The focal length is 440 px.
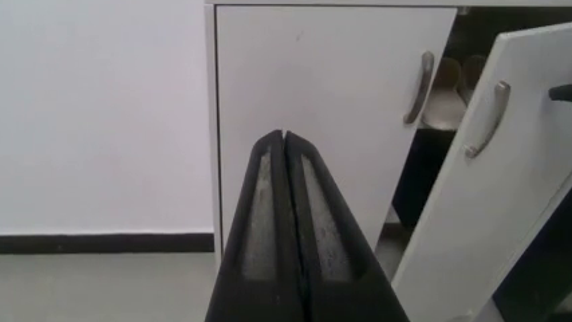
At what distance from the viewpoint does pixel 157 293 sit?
1.09 metres

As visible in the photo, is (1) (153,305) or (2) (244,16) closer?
(2) (244,16)

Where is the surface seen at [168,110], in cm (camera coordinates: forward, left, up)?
(89.7, 24.5, 10.4)

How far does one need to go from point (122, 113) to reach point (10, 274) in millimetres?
577

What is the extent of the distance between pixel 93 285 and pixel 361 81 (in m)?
0.90

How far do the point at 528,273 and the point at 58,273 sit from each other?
1.14 m

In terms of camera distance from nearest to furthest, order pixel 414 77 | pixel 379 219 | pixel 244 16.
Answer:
pixel 244 16
pixel 414 77
pixel 379 219

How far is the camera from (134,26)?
773mm

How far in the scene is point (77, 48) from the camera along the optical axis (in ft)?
2.58

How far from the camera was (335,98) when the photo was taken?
559 mm

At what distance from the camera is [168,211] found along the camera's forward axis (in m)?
1.09

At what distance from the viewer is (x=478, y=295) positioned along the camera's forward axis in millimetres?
942

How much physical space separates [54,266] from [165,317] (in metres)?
0.33

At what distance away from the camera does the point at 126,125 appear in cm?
90.7

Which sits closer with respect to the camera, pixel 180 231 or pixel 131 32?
pixel 131 32

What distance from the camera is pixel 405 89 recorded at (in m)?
0.57

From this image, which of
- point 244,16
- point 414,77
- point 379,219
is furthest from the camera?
point 379,219

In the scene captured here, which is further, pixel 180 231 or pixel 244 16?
pixel 180 231

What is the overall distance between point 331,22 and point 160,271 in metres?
0.87

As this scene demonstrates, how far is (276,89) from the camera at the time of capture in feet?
1.75

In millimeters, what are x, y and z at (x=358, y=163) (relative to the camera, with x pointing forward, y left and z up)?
(643, -101, -3)

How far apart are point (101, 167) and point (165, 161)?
0.15 metres

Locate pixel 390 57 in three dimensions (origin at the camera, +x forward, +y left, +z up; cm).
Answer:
(53.2, -12.1, 12.2)
